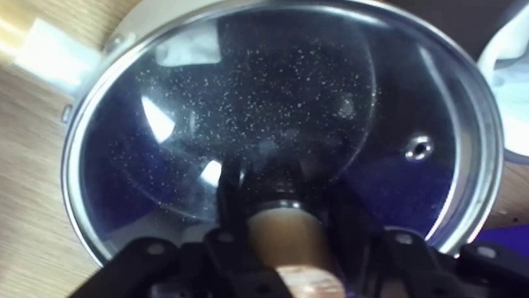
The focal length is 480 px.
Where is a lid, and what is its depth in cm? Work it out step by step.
Position in the image: (311, 79)
Endpoints: (69, 130), (497, 119)
Size in pixels = √((497 − 69)² + (130 − 119)²) = 428 px
Real size ≈ 13.6 cm
Depth = focal length × real size ÷ size in pixels = 480 × 13.6 ÷ 428 = 15.3 cm
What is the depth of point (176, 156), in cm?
16.8
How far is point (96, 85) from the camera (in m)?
0.141
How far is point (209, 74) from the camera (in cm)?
15.1
